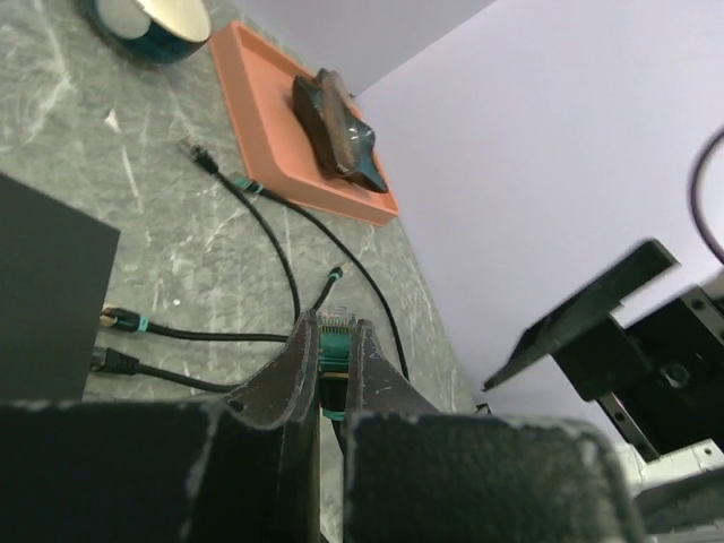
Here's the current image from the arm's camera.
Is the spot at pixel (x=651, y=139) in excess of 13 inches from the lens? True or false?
True
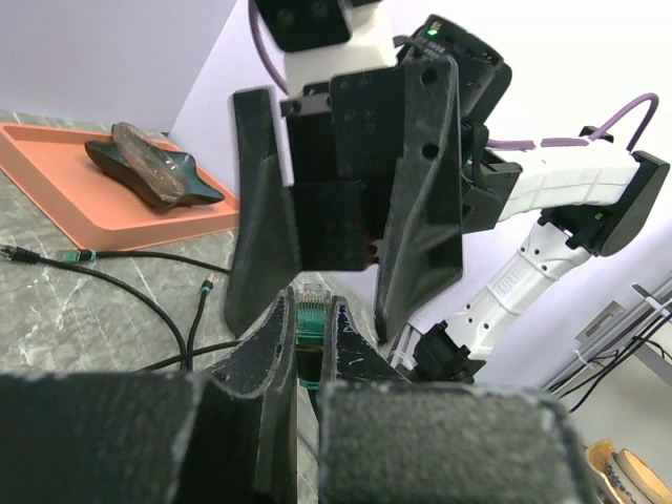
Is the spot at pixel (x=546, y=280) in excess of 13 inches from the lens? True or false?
True
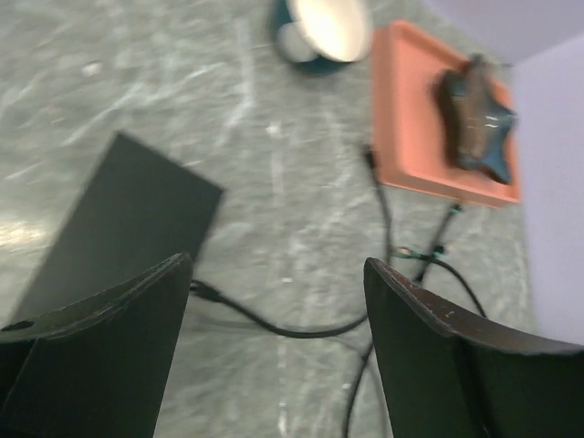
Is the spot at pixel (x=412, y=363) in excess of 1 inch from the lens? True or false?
True
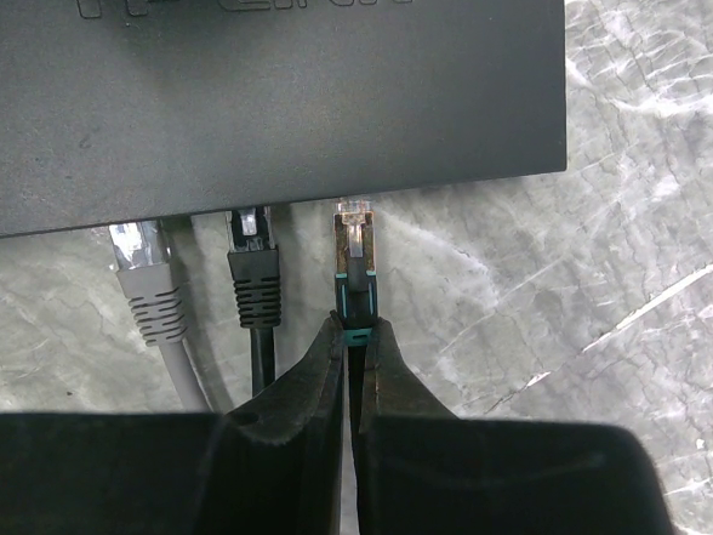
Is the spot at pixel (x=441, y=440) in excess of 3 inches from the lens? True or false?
False
